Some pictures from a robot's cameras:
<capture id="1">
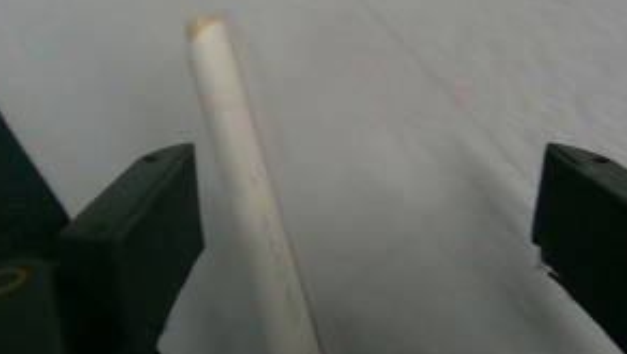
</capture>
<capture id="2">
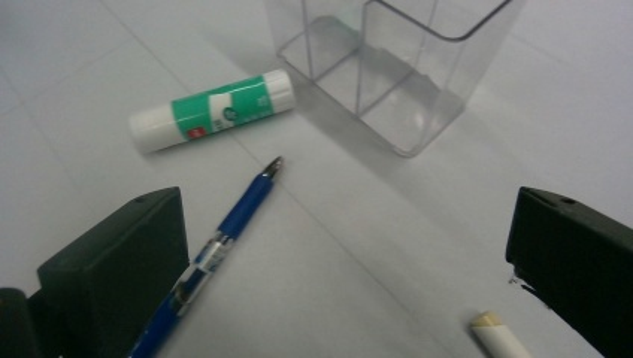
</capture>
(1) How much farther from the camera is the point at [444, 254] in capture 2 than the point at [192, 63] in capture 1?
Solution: 2.2 cm
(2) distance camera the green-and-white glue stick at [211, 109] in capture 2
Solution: around 18.8 cm
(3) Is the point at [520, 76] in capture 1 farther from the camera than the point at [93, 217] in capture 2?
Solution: nope
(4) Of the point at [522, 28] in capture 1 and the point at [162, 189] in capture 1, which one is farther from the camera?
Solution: the point at [522, 28] in capture 1
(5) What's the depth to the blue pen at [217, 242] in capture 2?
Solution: around 16.7 cm
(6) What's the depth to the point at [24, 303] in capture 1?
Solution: around 6.0 cm
